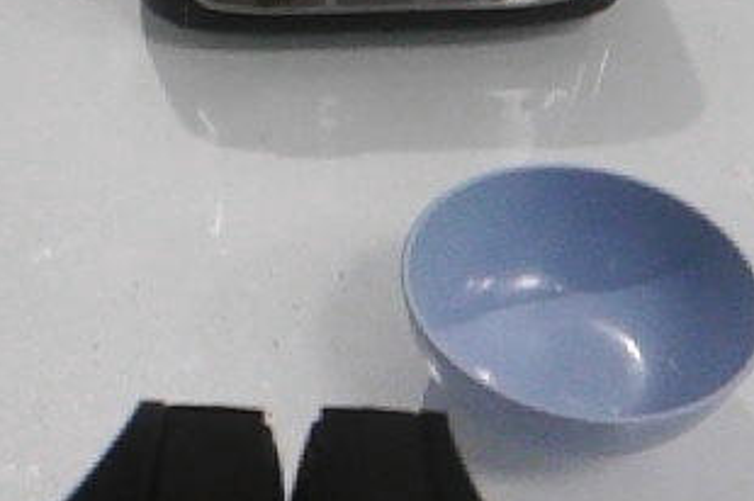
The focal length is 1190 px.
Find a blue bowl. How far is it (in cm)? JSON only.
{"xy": [580, 302], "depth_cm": 50.6}
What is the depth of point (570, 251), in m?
0.508
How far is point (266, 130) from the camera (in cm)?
59.9
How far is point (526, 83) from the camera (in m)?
0.629
